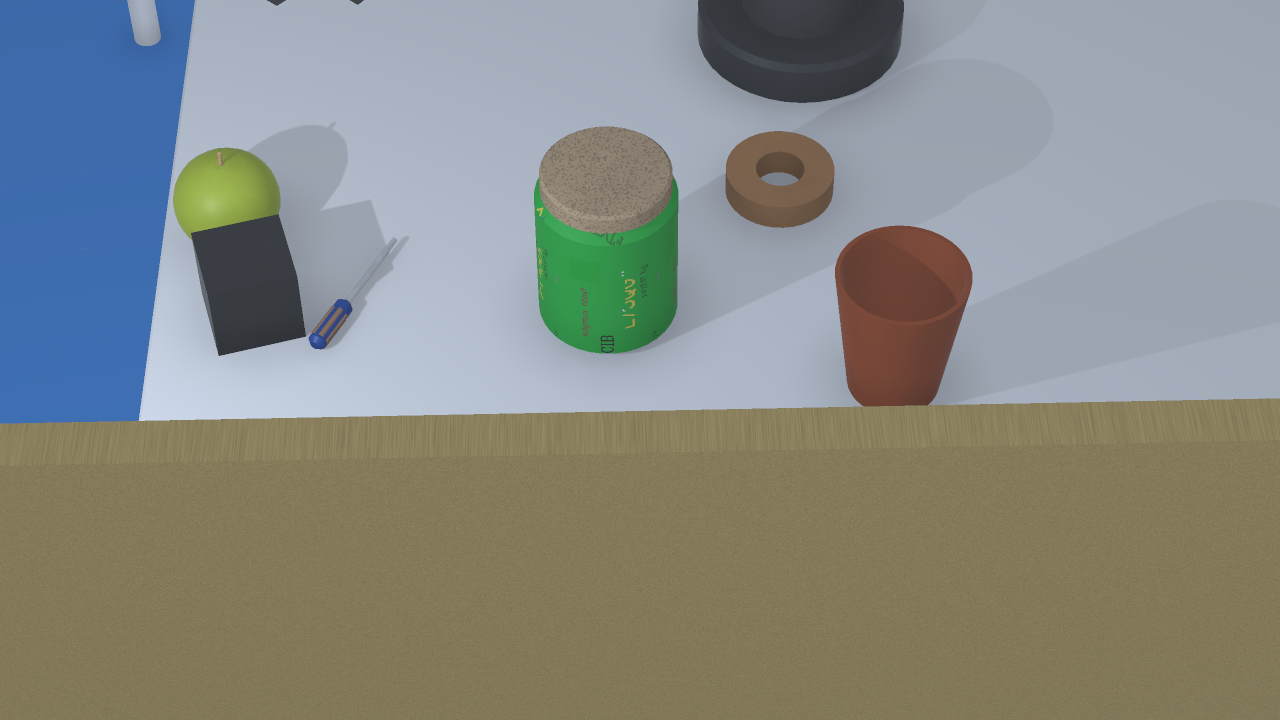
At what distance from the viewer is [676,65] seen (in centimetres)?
184.6

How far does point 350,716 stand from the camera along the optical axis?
42.94 inches

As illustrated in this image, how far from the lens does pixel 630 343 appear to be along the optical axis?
5.438 feet

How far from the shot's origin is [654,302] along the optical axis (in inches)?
64.66

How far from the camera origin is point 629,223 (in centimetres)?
158.3

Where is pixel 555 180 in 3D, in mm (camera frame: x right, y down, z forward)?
(-51, -107, 1598)

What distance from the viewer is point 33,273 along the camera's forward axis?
2628 mm

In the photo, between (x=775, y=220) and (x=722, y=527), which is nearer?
(x=722, y=527)

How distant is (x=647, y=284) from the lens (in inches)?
63.98

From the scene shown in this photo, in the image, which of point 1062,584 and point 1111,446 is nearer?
point 1111,446

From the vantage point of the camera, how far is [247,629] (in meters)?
1.044

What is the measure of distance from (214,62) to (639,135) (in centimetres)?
37.8

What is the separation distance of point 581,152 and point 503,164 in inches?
6.98

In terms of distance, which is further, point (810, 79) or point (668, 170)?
point (810, 79)

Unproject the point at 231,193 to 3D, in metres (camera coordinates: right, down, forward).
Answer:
(-0.258, -0.105, 1.683)

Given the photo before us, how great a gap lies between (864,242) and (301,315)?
354mm
